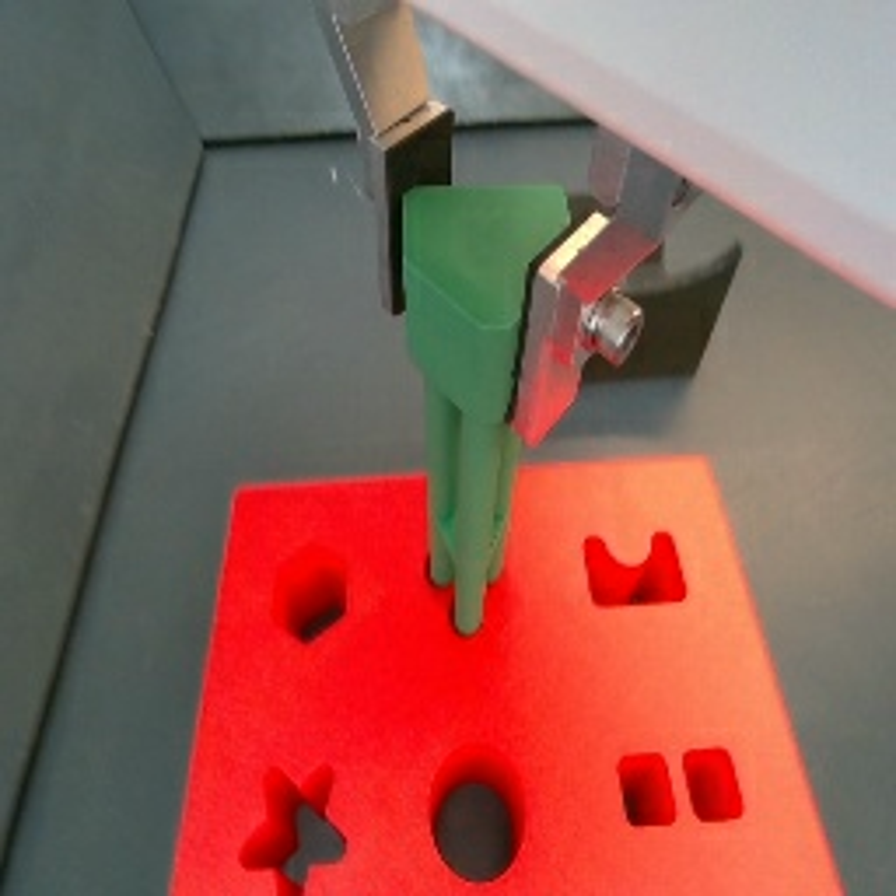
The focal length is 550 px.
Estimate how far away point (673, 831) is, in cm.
19.2
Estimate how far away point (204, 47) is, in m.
0.462
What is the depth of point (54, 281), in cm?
32.2
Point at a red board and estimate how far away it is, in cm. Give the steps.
Location: (631, 715)
Opposite edges: (208, 677), (771, 677)
Apparent span = 771 − 208 = 563 px
Real span ≈ 22.6 cm
Depth = focal length × real span / apparent span = 550 × 22.6 / 563 = 22.1 cm
